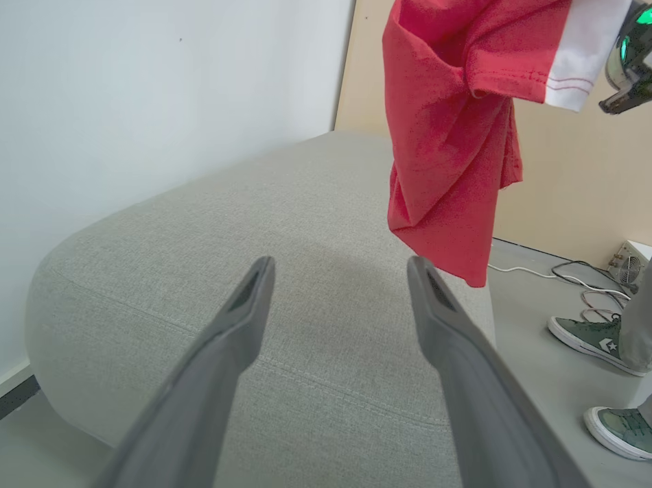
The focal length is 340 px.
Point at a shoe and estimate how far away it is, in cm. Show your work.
Location: (620, 428)
Edge pixels: (625, 457), (628, 409)
Apparent span = √((628 − 625)² + (457 − 409)²) = 48 px
Actual span ≈ 9.5 cm
Distance = focal length × actual span / apparent span = 340 × 9.5 / 48 = 67.3 cm
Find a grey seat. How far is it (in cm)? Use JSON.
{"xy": [339, 420], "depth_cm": 29.2}
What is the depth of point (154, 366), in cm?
32.0
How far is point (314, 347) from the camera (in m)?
0.32
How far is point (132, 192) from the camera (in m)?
0.61
